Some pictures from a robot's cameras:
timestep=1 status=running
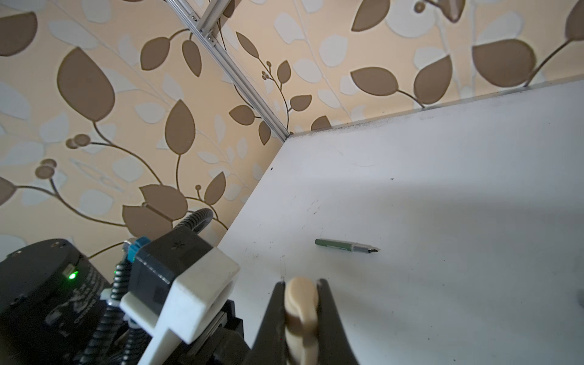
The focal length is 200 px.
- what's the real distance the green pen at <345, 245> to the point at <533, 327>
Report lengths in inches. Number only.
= 8.4
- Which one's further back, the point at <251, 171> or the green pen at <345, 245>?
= point at <251, 171>
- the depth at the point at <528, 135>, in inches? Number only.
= 11.6
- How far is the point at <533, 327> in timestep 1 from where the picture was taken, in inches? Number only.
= 7.5
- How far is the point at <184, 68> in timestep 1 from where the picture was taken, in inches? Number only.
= 24.5
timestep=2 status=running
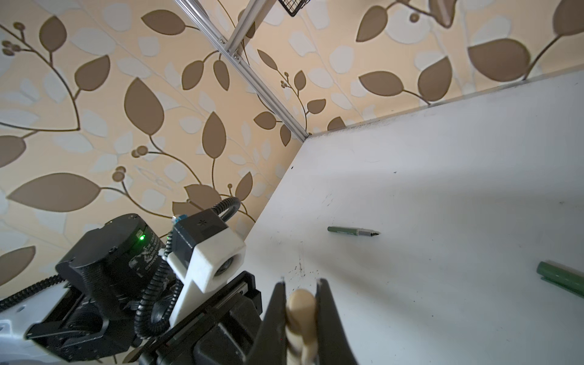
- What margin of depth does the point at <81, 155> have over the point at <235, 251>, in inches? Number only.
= 15.7
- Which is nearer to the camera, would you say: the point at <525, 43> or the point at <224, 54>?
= point at <525, 43>
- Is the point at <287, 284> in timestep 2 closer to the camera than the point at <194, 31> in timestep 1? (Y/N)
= Y
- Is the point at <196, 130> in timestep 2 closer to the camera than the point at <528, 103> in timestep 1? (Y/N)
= N
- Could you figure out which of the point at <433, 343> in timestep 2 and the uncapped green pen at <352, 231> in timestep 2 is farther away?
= uncapped green pen at <352, 231> in timestep 2
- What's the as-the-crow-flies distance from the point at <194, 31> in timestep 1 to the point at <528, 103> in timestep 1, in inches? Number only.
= 32.0
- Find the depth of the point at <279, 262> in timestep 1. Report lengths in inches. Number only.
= 17.0
